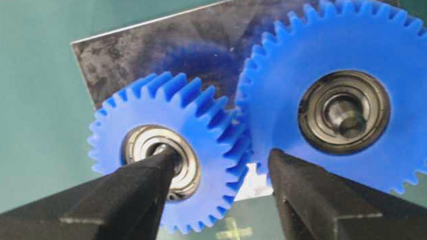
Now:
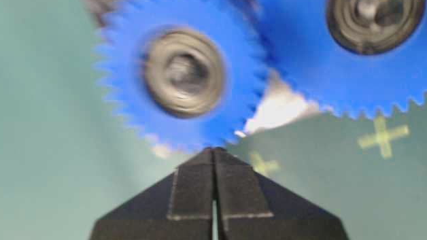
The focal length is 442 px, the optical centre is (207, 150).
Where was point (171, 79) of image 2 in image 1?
hidden
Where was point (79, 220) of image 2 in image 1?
out of view
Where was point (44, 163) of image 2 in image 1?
hidden
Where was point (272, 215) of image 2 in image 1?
on the gripper
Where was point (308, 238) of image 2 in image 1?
on the gripper
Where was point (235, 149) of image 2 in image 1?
hidden
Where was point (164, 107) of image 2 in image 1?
hidden
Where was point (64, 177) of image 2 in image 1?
hidden
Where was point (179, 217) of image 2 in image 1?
on the gripper
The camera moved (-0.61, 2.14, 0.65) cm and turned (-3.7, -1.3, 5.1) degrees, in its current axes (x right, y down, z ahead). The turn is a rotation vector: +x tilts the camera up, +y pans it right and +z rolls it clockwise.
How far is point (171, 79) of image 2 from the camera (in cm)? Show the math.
Match in image 1: hidden, so can't triangulate
Estimated depth: about 17.0 cm
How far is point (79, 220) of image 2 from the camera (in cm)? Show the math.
Match in image 1: out of view, so can't triangulate
Estimated depth: about 30.1 cm
